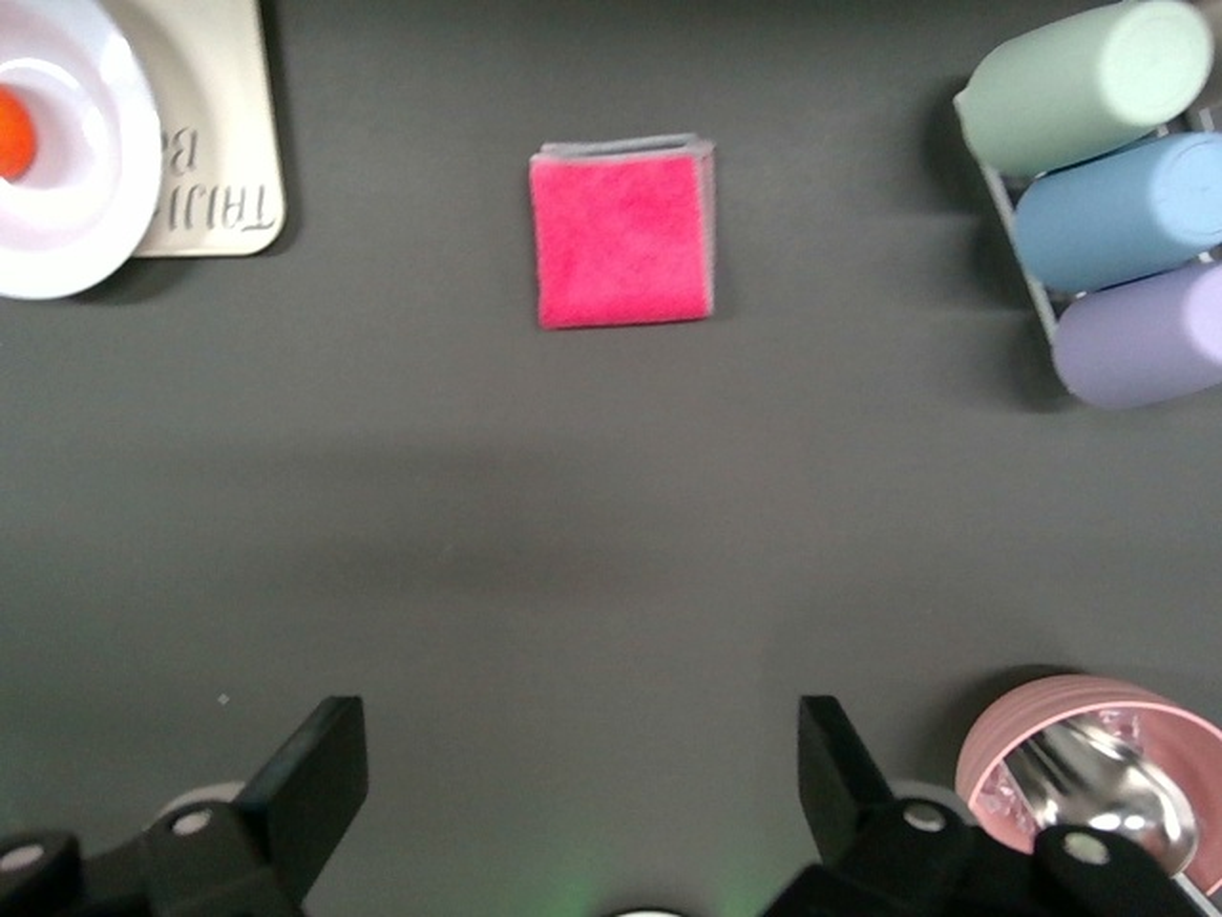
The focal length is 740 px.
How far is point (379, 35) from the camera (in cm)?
48.9
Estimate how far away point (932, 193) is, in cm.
49.2
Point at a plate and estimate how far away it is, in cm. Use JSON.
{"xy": [86, 172], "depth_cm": 52.5}
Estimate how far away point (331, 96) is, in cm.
50.1
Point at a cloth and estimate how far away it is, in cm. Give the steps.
Position in the image: (621, 239)
Edge pixels: (619, 140), (630, 323)
Apparent span = sqrt((630 - 619)^2 + (323 - 140)^2) = 183 px
Real span: about 12.0 cm
Depth = focal length * real span / apparent span = 740 * 12.0 / 183 = 48.5 cm
